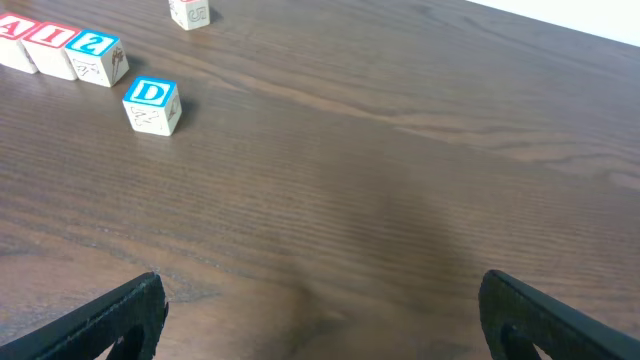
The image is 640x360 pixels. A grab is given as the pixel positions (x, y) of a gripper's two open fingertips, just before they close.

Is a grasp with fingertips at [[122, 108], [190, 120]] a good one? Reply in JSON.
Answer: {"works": true}

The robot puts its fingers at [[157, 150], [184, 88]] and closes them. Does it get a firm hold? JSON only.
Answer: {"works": true}

